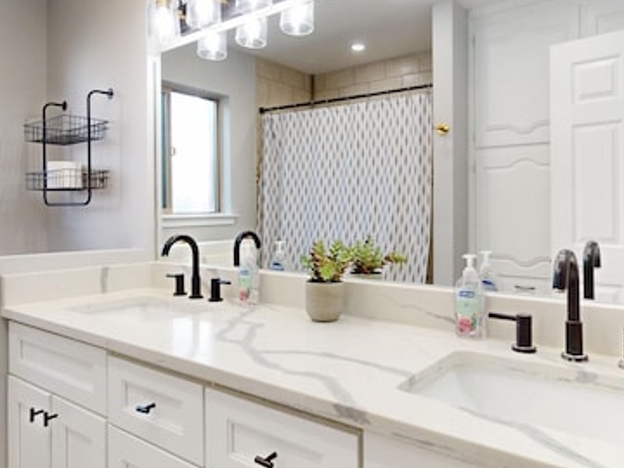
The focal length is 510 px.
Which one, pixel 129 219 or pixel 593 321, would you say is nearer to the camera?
pixel 593 321

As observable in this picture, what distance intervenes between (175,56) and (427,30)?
3.83 feet

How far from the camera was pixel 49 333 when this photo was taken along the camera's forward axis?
1.54 m

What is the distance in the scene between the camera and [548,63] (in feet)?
3.81

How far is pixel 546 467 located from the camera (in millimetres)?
631

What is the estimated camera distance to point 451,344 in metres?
1.19

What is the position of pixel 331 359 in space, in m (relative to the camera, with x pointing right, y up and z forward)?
(0.05, -0.26, 1.09)

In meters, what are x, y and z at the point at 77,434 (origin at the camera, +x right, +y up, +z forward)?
(-0.64, -0.54, 1.45)

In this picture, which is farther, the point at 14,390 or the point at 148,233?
the point at 148,233

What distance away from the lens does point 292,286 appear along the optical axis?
169 cm

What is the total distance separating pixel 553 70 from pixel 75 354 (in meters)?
1.44

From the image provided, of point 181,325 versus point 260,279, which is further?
point 260,279

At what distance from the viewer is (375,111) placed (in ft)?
4.95

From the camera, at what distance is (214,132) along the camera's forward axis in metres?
2.00

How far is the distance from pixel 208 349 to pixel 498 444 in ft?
2.31

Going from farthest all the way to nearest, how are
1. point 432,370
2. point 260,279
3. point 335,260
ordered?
1. point 260,279
2. point 335,260
3. point 432,370

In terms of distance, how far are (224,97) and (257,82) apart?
198mm

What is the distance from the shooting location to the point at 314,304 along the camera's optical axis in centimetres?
144

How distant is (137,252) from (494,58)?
157 centimetres

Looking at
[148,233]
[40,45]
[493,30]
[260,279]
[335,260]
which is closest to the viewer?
[493,30]

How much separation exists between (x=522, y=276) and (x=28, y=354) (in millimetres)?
1478

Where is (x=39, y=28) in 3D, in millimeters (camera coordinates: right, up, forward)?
(-1407, 1070, 2659)

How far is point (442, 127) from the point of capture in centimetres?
137
